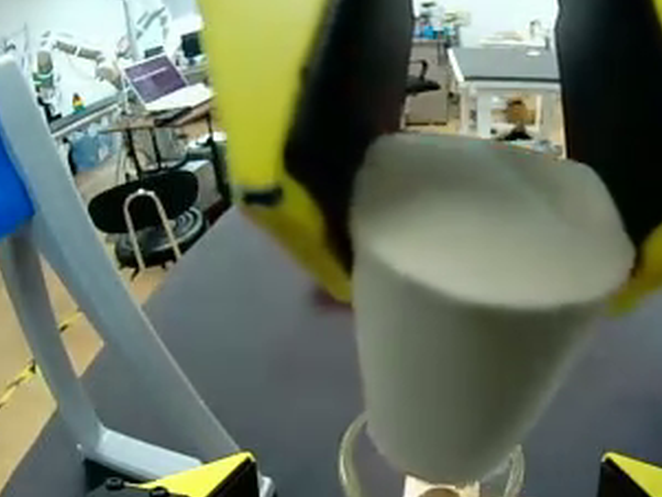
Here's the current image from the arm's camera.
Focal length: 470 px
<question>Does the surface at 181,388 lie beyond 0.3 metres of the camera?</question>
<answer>No.</answer>
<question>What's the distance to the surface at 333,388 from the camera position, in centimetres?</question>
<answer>33.9 centimetres.</answer>
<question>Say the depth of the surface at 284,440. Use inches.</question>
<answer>11.8 inches.</answer>
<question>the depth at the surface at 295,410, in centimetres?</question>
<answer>32.5 centimetres.</answer>
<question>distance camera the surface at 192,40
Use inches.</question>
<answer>214.1 inches.</answer>
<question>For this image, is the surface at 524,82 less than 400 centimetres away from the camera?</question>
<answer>Yes.</answer>
